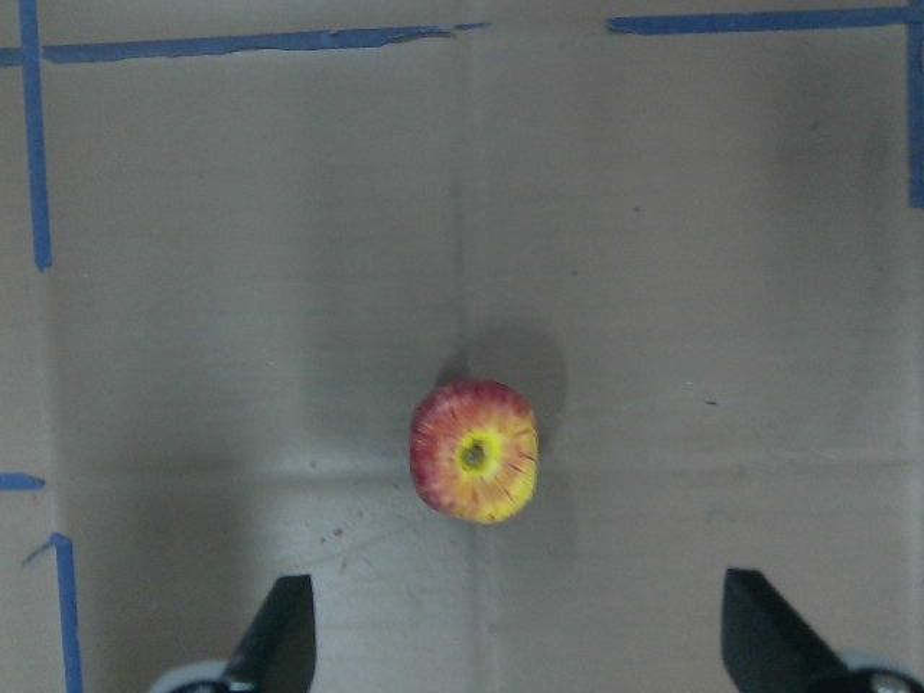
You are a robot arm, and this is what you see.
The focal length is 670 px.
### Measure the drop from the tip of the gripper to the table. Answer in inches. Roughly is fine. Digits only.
8

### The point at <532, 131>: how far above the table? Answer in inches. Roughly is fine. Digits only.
0

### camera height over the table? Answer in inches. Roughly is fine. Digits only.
14

